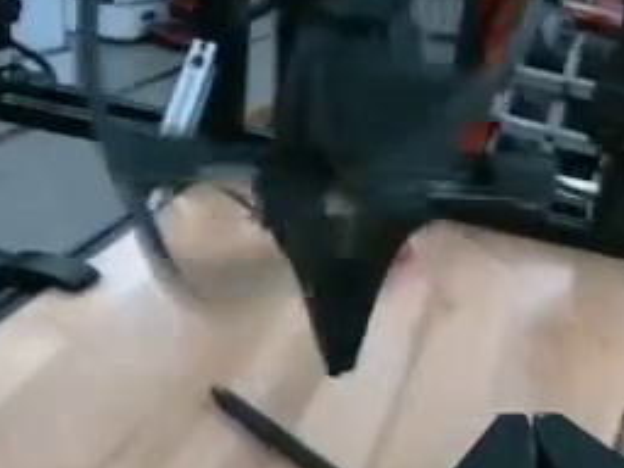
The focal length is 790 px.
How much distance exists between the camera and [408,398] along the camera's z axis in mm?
438

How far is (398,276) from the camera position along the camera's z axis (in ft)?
1.886

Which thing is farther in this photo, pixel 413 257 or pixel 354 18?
pixel 413 257

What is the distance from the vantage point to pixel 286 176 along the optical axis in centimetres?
31.3

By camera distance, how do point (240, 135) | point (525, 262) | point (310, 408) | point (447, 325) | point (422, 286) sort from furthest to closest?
1. point (240, 135)
2. point (525, 262)
3. point (422, 286)
4. point (447, 325)
5. point (310, 408)

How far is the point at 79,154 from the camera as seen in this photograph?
3.024 m

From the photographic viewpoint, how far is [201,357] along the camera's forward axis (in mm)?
462

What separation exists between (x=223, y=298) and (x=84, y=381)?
116 mm

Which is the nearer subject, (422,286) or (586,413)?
(586,413)

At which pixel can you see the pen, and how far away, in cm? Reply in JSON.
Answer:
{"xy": [315, 466], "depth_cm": 38.0}

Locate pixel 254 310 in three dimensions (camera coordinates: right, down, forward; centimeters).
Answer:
(-3.4, 4.9, 51.2)

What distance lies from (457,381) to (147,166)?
23.7 cm

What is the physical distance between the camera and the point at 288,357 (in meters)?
0.468

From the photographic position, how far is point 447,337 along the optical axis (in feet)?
1.646

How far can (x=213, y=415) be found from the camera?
414 millimetres

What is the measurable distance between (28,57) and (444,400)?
57.7 cm

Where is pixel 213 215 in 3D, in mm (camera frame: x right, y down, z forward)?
(-72, -13, 637)

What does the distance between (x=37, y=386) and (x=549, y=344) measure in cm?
30.5
